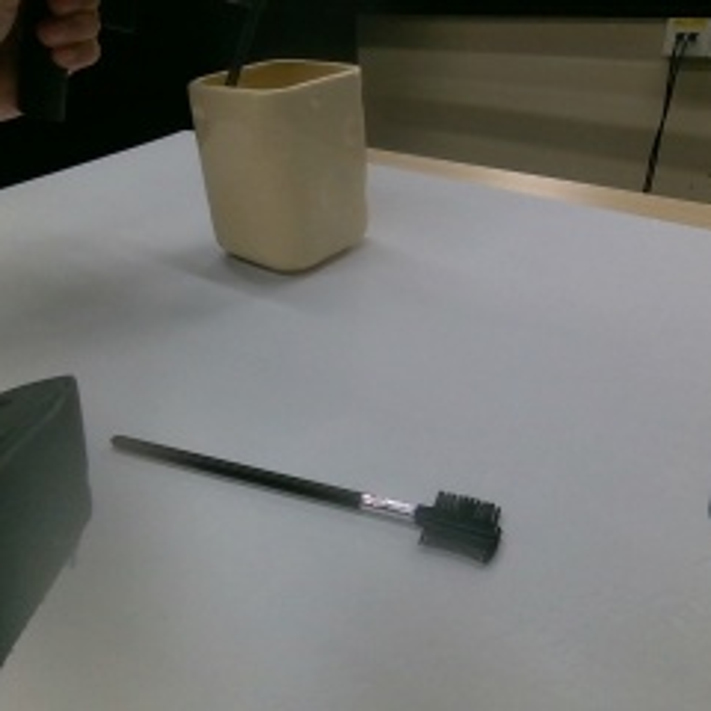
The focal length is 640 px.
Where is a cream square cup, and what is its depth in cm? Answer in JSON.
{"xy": [282, 128], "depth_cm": 34.5}
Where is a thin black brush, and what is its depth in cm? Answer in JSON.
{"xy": [457, 522], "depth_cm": 21.9}
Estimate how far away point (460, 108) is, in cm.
158.8
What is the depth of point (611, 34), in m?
1.311
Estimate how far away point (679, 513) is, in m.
0.220
